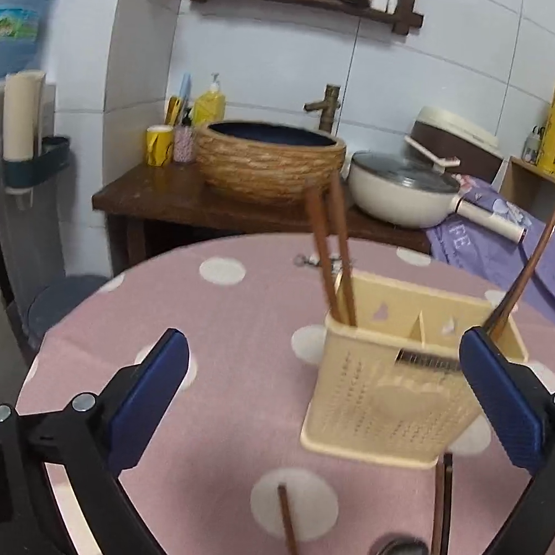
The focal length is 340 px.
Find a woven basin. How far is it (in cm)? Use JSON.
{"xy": [265, 163], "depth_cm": 69.3}
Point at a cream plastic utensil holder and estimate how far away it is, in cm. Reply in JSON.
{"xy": [394, 398], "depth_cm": 21.8}
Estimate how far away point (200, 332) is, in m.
0.375
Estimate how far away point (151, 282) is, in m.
0.435
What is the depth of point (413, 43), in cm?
99.1
